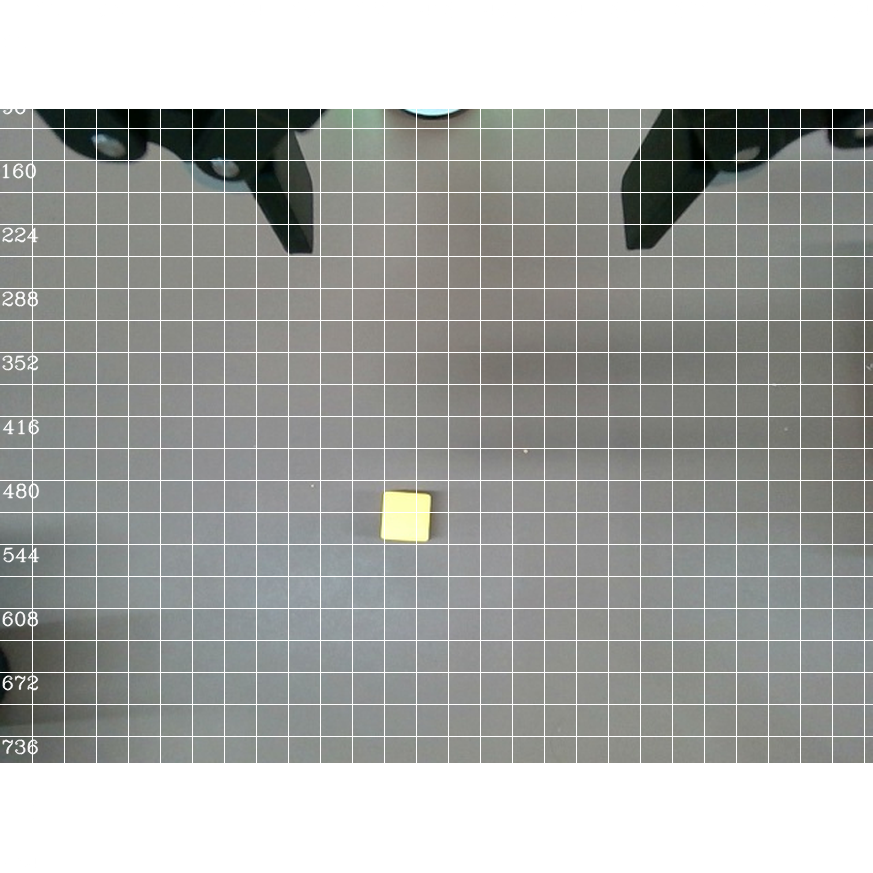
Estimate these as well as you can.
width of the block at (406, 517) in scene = 53 millimeters
